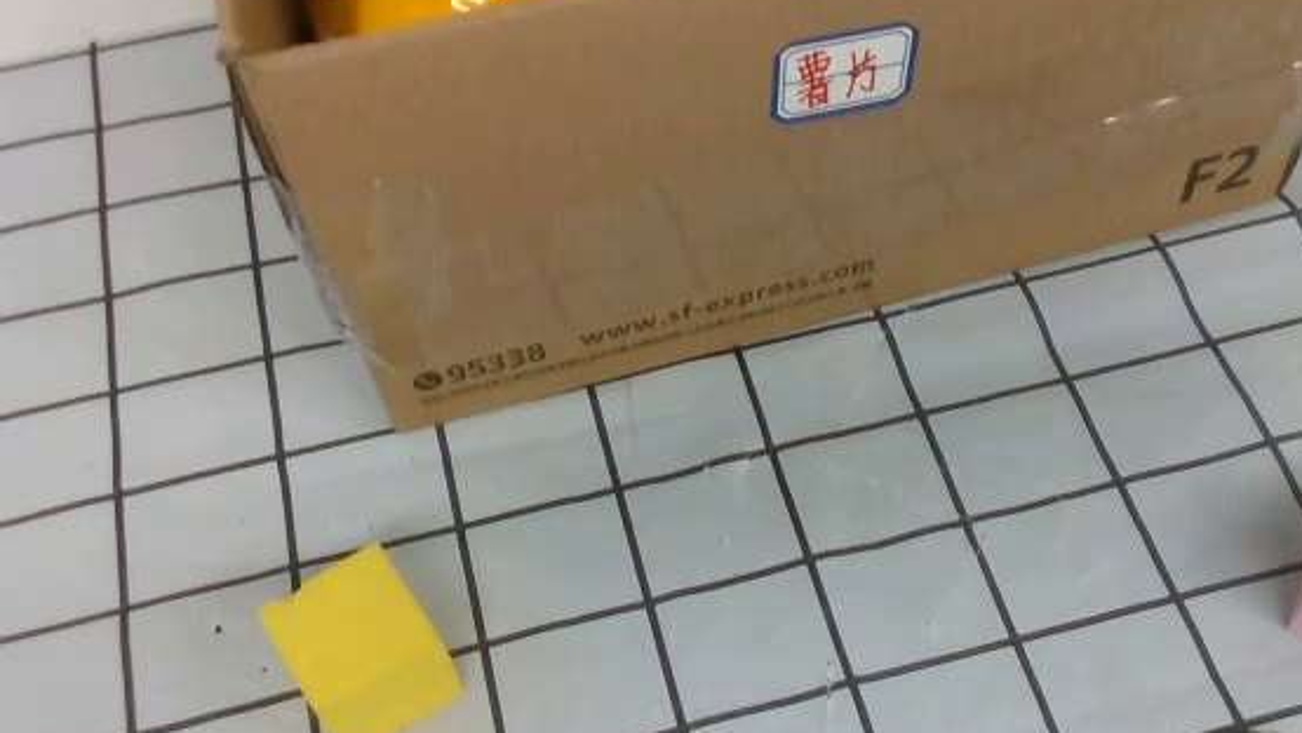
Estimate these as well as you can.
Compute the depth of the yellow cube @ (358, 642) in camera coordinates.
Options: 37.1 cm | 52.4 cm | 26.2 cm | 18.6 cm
37.1 cm
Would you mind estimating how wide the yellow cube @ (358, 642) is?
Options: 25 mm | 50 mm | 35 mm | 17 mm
35 mm
